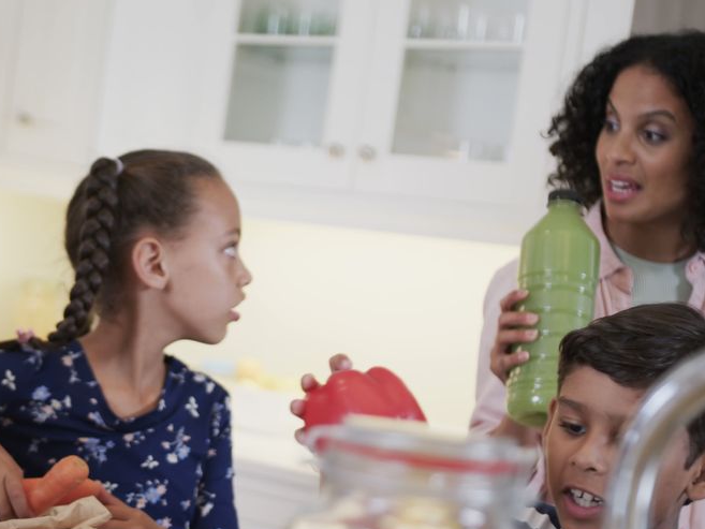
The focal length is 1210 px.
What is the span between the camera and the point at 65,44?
2.78 metres

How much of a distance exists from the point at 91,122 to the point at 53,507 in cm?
192

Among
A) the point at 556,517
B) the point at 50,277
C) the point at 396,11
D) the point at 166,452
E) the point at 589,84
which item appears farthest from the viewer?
the point at 50,277

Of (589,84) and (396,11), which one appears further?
(396,11)

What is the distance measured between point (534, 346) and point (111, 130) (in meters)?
1.74

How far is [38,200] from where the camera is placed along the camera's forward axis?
329cm

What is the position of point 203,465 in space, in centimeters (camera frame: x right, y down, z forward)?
(-19, 25, 151)

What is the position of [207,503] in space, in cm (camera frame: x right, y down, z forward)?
(-18, 30, 149)

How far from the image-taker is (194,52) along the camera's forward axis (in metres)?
2.90

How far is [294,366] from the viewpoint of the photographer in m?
3.13

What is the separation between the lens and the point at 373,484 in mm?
513

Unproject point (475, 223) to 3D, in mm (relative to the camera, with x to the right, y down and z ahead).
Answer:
(261, -86, 2600)

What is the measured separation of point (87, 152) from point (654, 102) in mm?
1510

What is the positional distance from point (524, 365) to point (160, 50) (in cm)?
179

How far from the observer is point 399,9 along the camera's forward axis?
2.70 metres

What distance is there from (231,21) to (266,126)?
10.8 inches

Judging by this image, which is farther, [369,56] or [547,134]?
[369,56]

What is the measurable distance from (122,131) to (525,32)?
0.95 meters

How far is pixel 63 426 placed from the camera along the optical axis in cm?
140

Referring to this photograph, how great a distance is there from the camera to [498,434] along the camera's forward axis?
1.57m

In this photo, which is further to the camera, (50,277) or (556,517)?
(50,277)

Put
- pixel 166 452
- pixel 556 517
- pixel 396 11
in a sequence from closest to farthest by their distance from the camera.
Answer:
pixel 556 517, pixel 166 452, pixel 396 11

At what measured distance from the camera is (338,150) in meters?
2.72
